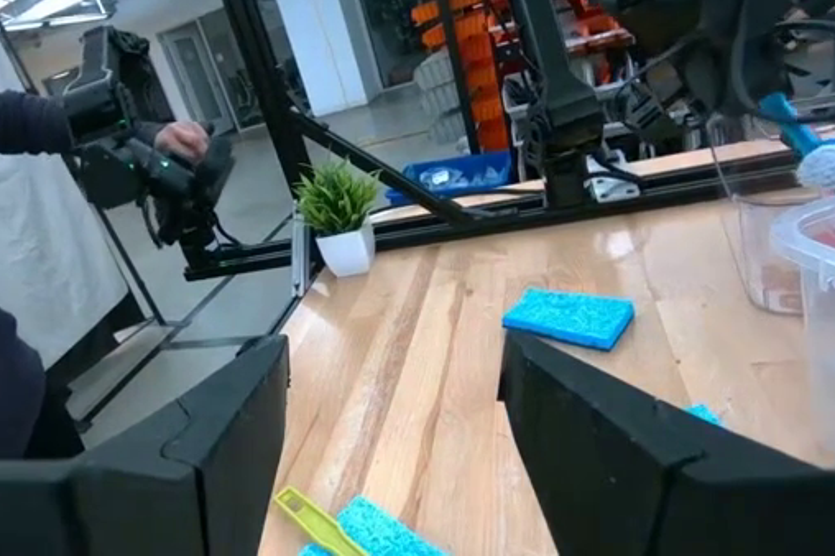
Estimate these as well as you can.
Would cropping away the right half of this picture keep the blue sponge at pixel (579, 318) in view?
No.
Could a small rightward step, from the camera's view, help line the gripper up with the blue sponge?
Yes.
